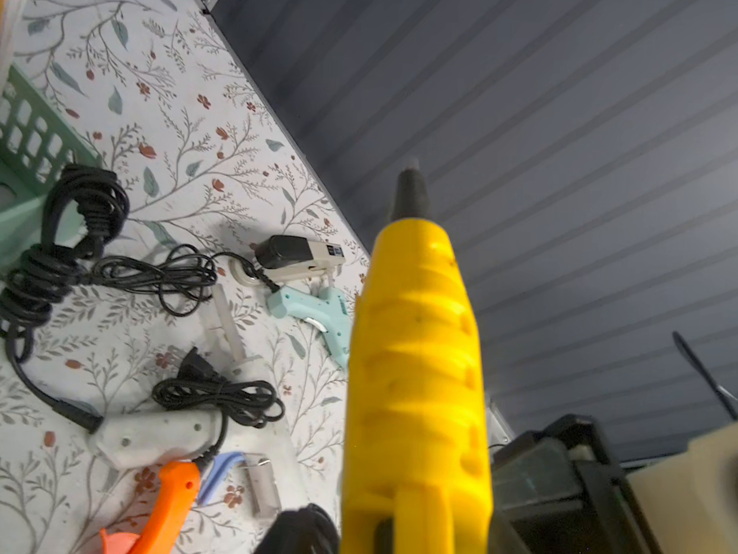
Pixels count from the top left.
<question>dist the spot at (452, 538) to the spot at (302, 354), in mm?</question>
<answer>approx. 402 millimetres</answer>
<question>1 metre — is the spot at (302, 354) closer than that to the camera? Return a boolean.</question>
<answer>true</answer>
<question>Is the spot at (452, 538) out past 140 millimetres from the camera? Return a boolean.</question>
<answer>false</answer>
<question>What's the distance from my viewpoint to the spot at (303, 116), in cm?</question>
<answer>approx. 63.9 centimetres</answer>
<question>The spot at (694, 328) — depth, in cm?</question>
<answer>approx. 55.1 centimetres</answer>
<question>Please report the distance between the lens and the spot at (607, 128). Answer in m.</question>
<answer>approx. 0.493 metres</answer>
